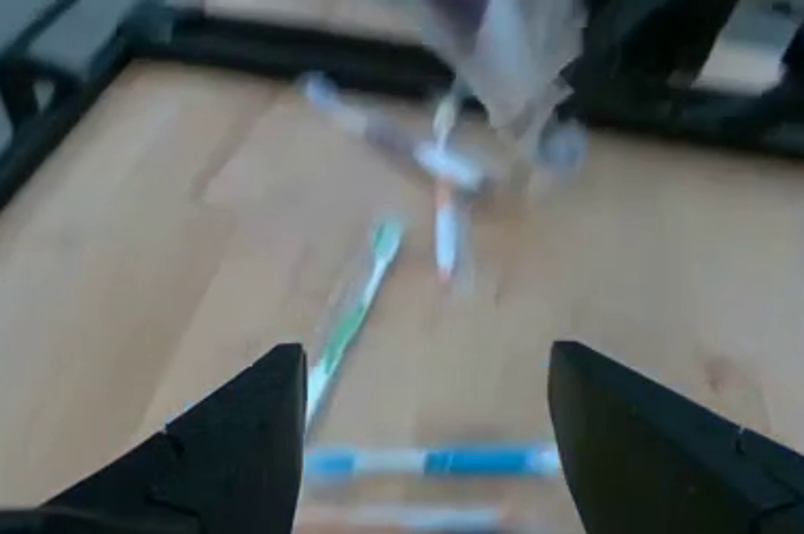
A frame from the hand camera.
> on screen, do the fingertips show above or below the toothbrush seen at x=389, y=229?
below
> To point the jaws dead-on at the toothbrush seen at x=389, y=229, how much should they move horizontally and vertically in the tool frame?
right 0.8 cm, down 9.1 cm
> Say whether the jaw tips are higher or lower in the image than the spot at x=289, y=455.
higher
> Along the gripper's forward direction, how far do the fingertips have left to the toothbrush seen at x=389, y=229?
33.9 cm
